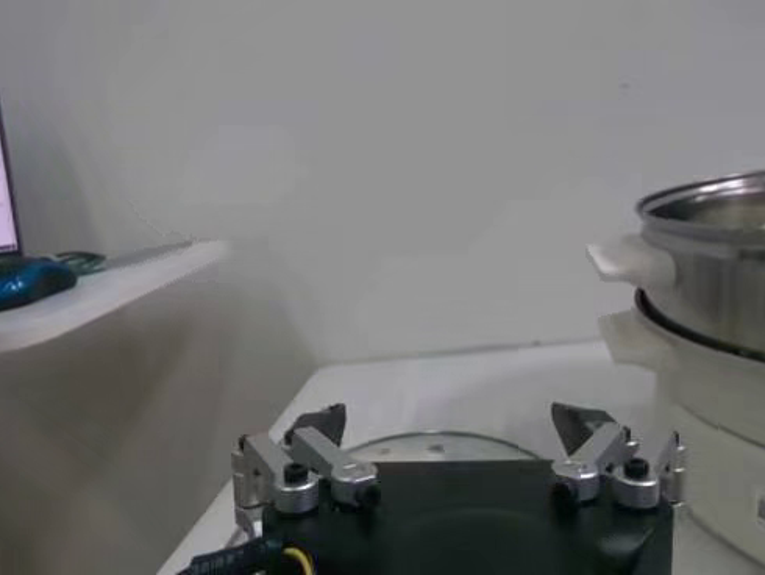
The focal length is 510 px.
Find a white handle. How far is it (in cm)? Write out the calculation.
Position in the image: (631, 263)
Endpoints: (592, 261), (673, 261)
Size in the image = 673 − 592 = 81 px
Real size ≈ 5.1 cm
Distance from the camera = focal length × real size / size in the image = 510 × 5.1 / 81 = 32.1 cm
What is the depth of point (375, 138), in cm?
66.7
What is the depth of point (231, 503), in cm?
47.8
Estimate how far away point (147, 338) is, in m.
0.794
